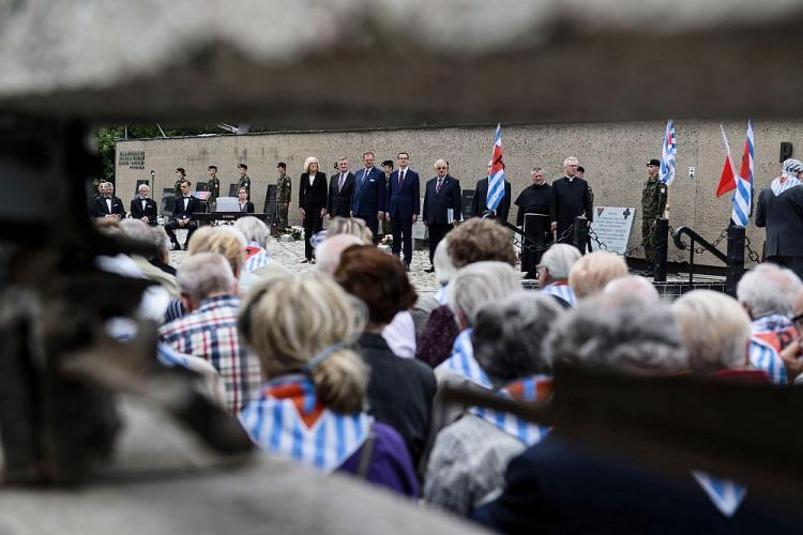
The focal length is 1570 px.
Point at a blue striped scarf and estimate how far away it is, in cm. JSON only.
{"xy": [303, 425], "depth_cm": 496.1}
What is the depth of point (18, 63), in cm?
357.2
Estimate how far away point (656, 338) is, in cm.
486.4
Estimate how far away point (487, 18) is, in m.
3.010
